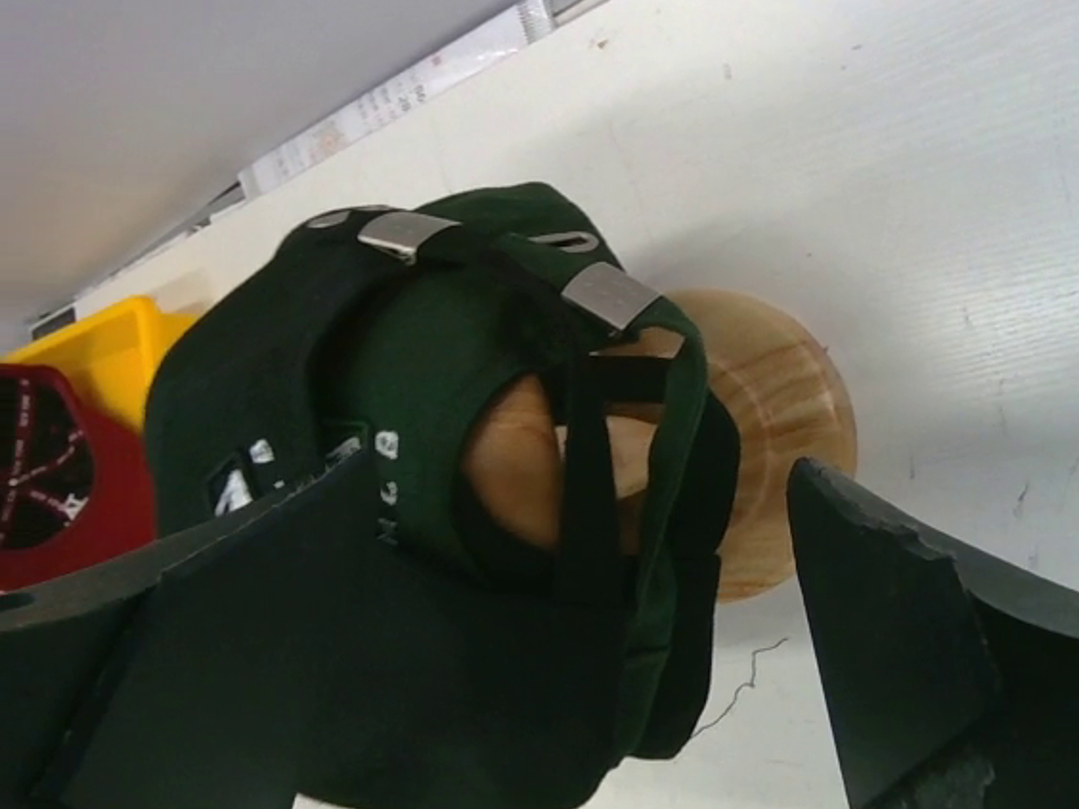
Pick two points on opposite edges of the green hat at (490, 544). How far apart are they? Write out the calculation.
Real size ≈ 16.9 cm
Endpoints: (314, 221), (611, 766)
Apparent size = √((611 − 314)² + (766 − 221)²) = 621 px
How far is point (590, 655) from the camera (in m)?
0.180
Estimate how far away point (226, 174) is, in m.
0.615
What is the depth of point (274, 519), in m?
0.105
